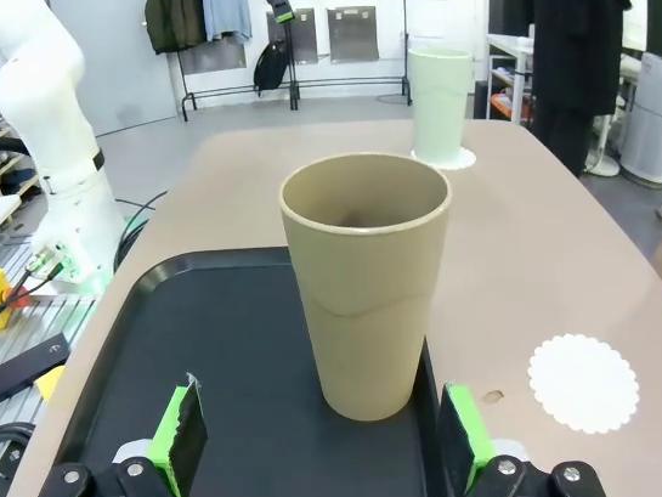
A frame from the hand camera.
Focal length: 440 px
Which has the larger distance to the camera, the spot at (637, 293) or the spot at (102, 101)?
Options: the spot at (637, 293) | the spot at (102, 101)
the spot at (102, 101)
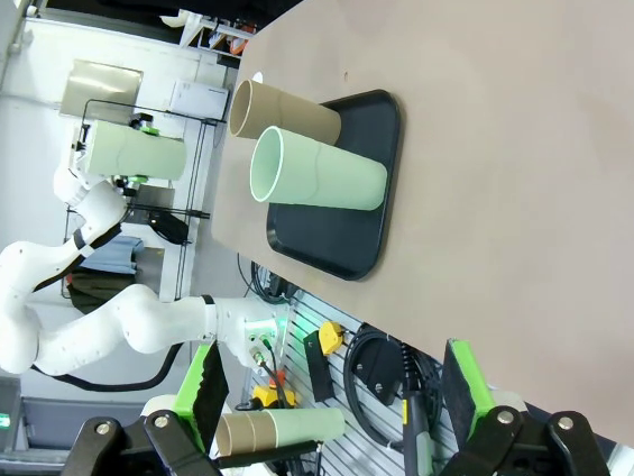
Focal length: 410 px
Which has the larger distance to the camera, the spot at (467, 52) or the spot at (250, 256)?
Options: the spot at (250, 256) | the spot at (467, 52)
the spot at (250, 256)
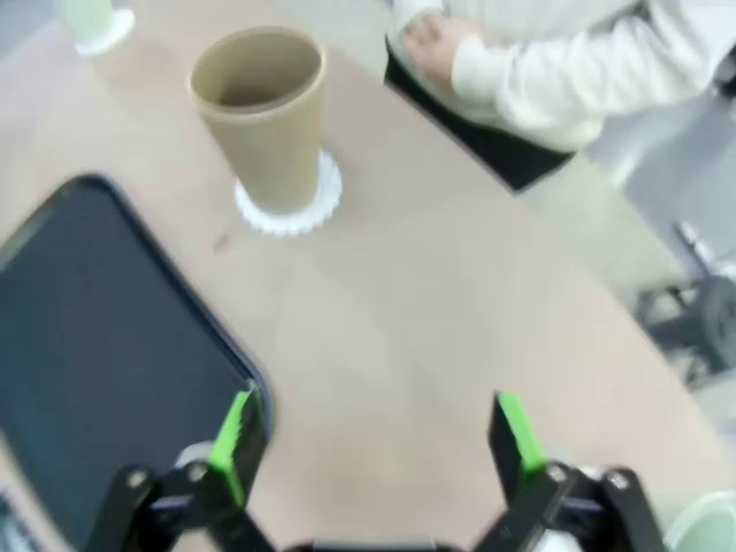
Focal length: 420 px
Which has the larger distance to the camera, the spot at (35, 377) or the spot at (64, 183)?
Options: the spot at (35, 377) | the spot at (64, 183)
the spot at (64, 183)
